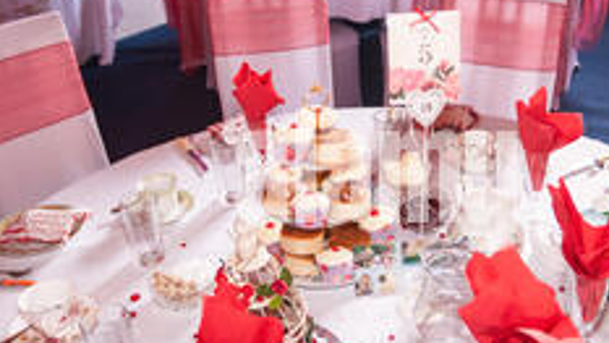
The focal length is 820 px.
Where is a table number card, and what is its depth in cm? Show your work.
Position in the image: (424, 56)
Opposite edges: (422, 100), (427, 11)
Size in the image = √((427 − 422)² + (100 − 11)²) = 89 px
True size ≈ 17.3 cm
Distance from the camera = focal length × true size / size in the image = 820 × 17.3 / 89 = 159.4 cm
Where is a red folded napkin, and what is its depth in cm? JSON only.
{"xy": [516, 318], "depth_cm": 92.8}
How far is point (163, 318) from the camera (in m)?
1.23
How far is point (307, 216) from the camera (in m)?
1.28
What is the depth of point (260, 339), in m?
0.91
